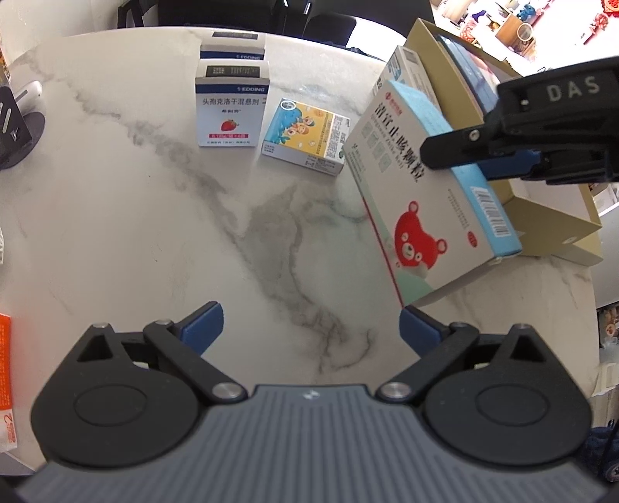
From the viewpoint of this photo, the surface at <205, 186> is 23.8cm away.
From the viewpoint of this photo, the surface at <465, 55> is 28.3cm away.
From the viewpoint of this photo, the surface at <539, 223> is 21.4cm away.
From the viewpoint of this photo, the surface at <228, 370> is 19.0cm away.
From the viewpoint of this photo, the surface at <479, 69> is 27.6cm away.
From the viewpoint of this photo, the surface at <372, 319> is 23.4cm away.
